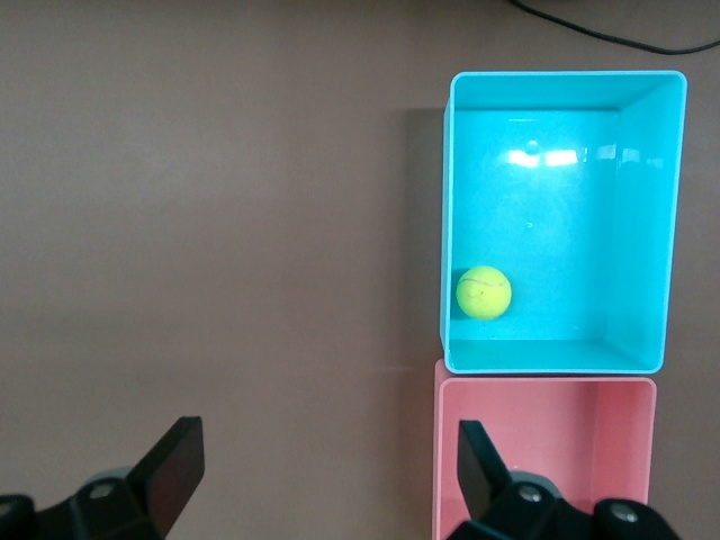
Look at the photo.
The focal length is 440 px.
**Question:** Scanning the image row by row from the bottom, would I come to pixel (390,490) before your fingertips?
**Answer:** Yes.

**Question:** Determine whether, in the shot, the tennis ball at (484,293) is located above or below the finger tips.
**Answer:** The tennis ball at (484,293) appears above the finger tips in the shot.

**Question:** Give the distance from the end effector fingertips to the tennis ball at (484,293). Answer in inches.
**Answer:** That's about 15.1 in.

